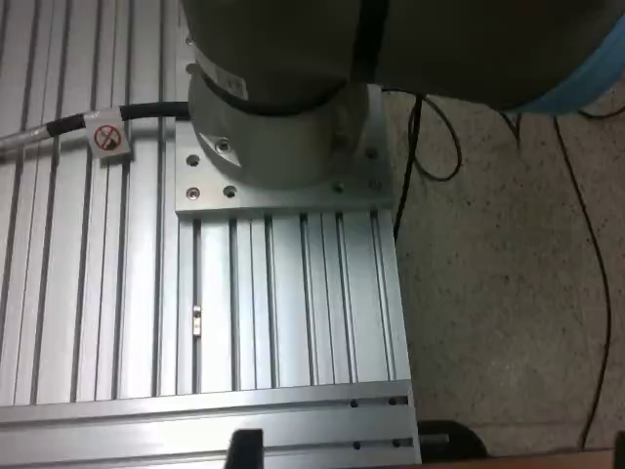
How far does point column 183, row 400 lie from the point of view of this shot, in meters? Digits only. 0.44
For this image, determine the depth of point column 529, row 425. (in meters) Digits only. 1.20
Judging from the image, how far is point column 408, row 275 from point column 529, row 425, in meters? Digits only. 0.38
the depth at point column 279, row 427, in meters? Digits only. 0.44
